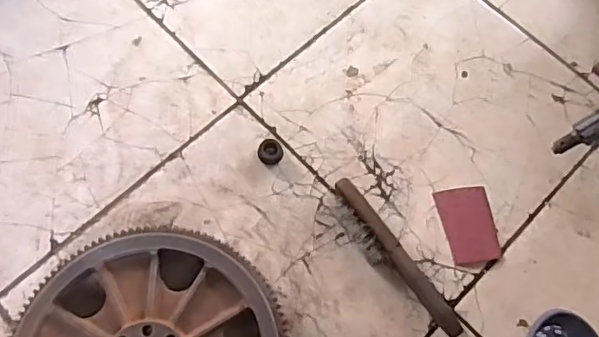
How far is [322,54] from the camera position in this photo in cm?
83.8

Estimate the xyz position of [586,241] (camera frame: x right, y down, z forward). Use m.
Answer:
(0.383, 0.097, 0.742)

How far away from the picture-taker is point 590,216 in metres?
0.763

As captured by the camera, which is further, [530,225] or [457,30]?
[457,30]

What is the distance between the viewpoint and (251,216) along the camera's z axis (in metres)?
0.750

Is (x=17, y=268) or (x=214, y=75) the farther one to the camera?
(x=214, y=75)

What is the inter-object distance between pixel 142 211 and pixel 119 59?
23.7 cm

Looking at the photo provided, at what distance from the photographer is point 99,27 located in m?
0.853

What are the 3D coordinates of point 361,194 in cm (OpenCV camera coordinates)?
(8.2, 3.4, 74.1)

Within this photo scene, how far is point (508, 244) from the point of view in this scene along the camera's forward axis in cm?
74.3

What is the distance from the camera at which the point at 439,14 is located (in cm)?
86.8

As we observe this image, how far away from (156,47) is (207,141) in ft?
0.574

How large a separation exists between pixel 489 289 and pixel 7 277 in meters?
0.610

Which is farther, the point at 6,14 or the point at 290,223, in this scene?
the point at 6,14

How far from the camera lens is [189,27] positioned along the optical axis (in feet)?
2.805

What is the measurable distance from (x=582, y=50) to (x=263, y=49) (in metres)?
0.492

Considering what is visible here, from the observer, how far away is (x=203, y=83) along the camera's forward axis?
2.698ft

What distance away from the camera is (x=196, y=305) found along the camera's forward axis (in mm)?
669

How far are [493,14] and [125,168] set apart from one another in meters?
0.605

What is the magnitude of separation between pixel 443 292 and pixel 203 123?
399 mm

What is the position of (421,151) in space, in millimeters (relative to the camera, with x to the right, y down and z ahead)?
(173, -24, 789)
